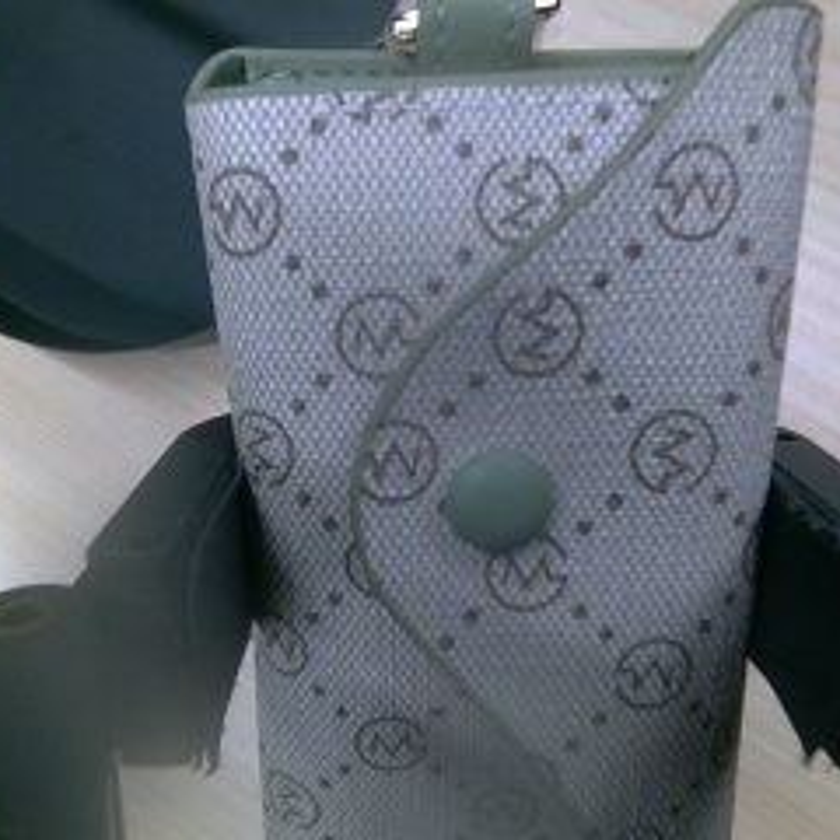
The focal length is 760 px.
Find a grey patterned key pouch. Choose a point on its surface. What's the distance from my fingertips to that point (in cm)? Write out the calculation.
Where the fingertips would meet: pixel (475, 463), depth ≈ 11.2 cm
Grey patterned key pouch: pixel (502, 211), depth ≈ 6.8 cm
Ahead = object depth − fingertip depth = 6.8 − 11.2 = -4.4 cm
Right of the fingertips ≈ -0.1 cm
Down from the fingertips ≈ -2.5 cm
Distance = √(ahead² + right² + down²) = √((-4.4)² + (-0.1)² + (-2.5)²) = 5.1 cm
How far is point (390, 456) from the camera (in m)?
0.07
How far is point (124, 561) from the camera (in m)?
0.07
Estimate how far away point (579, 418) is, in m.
0.07
